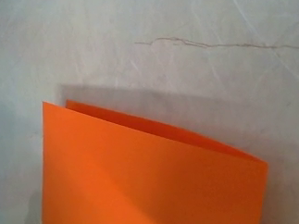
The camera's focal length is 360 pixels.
Q: Which is farther out, point 32,157 or point 256,148?
a. point 256,148
b. point 32,157
A: b
Q: Quick one: depth of the paper at 154,215?
a. 0.114 meters
b. 0.059 meters
A: a
Q: So how far away from us is point 3,77 in this picture?
a. 0.340 meters
b. 0.177 meters
A: b
Q: Which has the larger distance to the camera, point 23,35 or point 124,35?
a. point 124,35
b. point 23,35
A: b
Q: Report the depth value at point 237,210.
a. 0.012 meters
b. 0.024 meters
c. 0.095 meters
d. 0.047 meters
A: c
Q: From this vantage point, how far off is point 123,217?
a. 0.123 meters
b. 0.222 meters
A: a
Q: What is the true 3D distance from point 32,157 to the paper at 154,215?
a. 0.078 meters
b. 0.135 meters
A: a
